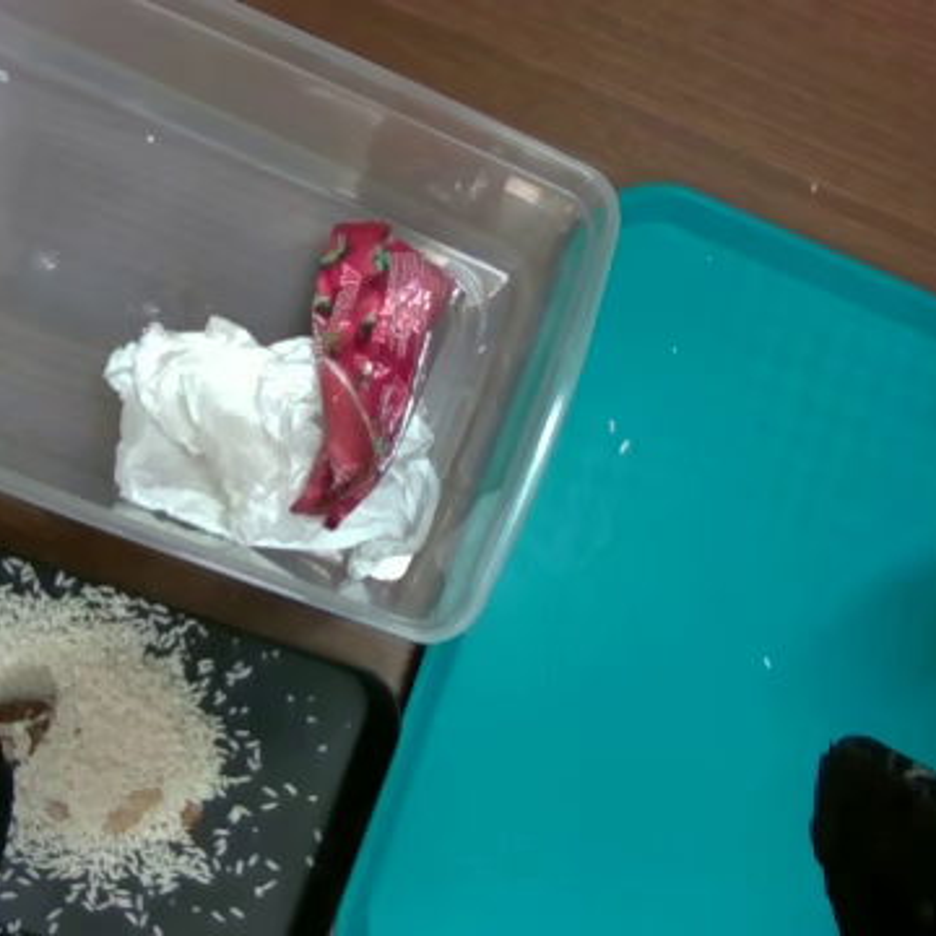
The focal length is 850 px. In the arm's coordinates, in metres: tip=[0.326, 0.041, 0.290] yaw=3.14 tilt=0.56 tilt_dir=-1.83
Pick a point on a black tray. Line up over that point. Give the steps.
Black tray: pixel (318, 698)
Going straight down, the gripper lands at: (316, 606)
Offset right in the picture ≈ 0.005 m
Offset up in the picture ≈ -0.046 m
Picture right, in the arm's axes = (cos(yaw), sin(yaw)) = (cos(3.14), sin(3.14)) = (-1.000, 0.002)
Picture up, in the arm's axes = (-sin(yaw), cos(yaw)) = (-0.002, -1.000)
Move = offset right × picture right + offset up × picture up = 0.005 × (-1.000, 0.002) + (-0.046) × (-0.002, -1.000) = (-0.005, 0.046) m
Target = tip + move = (0.326, 0.041) + (-0.005, 0.046) = (0.321, 0.087) m
Length of the move = √((-0.005)² + 0.046²) = 0.046 m
Lined up before moving (within 0.02 m)? 0.046 ≥ 0.02, so no
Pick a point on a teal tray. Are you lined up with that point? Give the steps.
Teal tray: pixel (786, 583)
Going straight down, the gripper lands at: (316, 606)
Offset right in the picture ≈ 0.235 m
Offset up in the picture ≈ 0.006 m
Picture right, in the arm's axes = (cos(yaw), sin(yaw)) = (cos(3.14), sin(3.14)) = (-1.000, 0.002)
Picture up, in the arm's axes = (-sin(yaw), cos(yaw)) = (-0.002, -1.000)
Move = offset right × picture right + offset up × picture up = 0.235 × (-1.000, 0.002) + 0.006 × (-0.002, -1.000) = (-0.235, -0.006) m
Target = tip + move = (0.326, 0.041) + (-0.235, -0.006) = (0.091, 0.035) m
Length of the move = √((-0.235)² + (-0.006)²) = 0.235 m
Lined up (within 0.02 m)? 0.235 ≥ 0.02, so no
